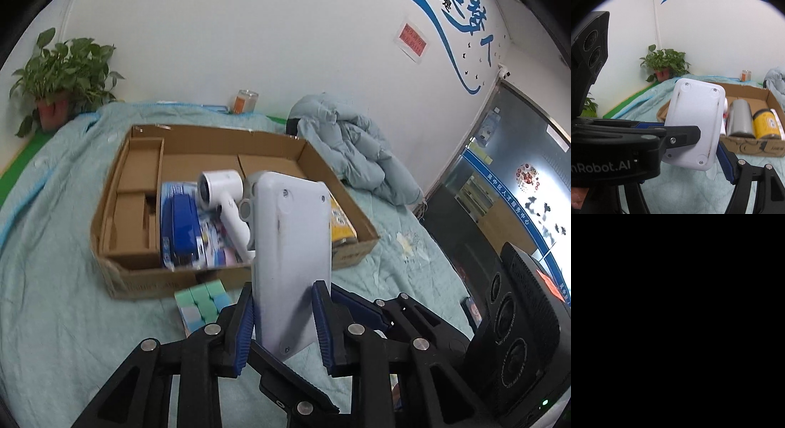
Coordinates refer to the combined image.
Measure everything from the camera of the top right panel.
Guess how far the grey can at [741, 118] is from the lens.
approx. 22.7 centimetres
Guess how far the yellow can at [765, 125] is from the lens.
approx. 18.3 centimetres
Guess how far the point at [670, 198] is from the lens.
approx. 15.7 centimetres
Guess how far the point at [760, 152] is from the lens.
approx. 17.9 centimetres
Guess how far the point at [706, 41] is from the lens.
approx. 78.6 centimetres
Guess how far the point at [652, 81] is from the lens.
approx. 107.4 centimetres
